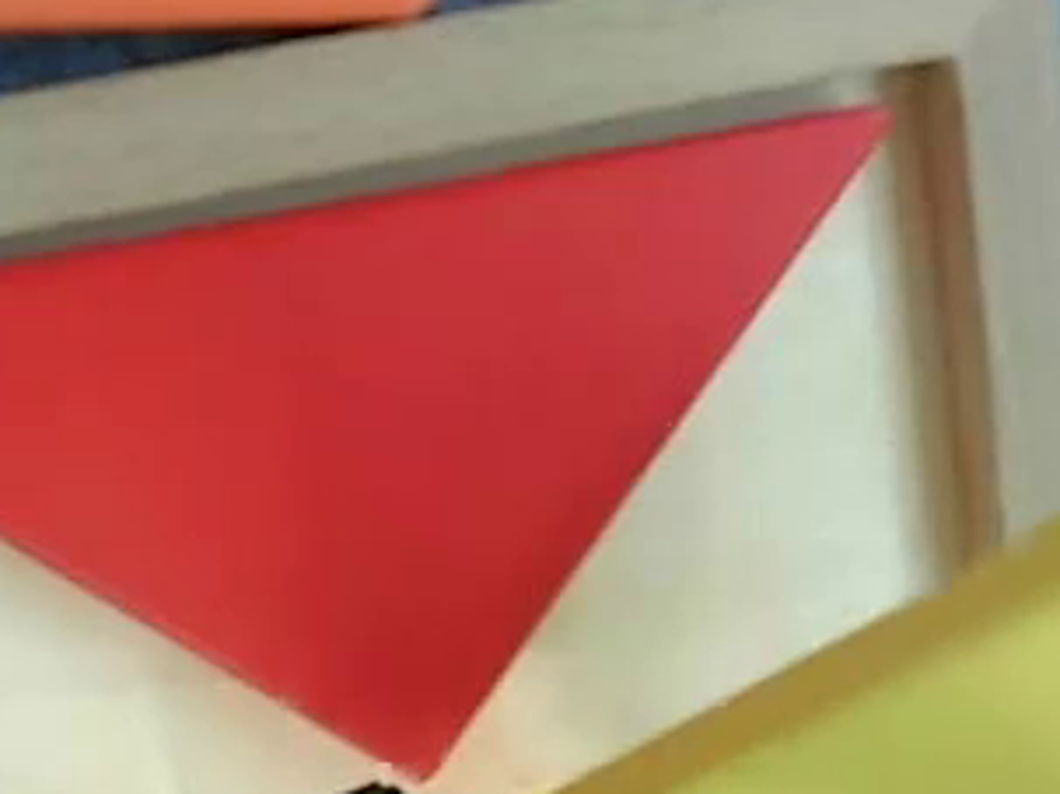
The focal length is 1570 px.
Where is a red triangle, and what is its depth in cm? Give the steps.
Position in the image: (330, 435)
Edges: (272, 218), (367, 748)
Apparent size = √((367 − 272)² + (748 − 218)²) = 538 px
Actual size ≈ 4.4 cm
Distance from the camera = focal length × actual size ÷ apparent size = 1570 × 4.4 ÷ 538 = 12.8 cm
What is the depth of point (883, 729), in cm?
9.9
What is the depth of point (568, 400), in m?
0.127
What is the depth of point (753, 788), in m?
0.101
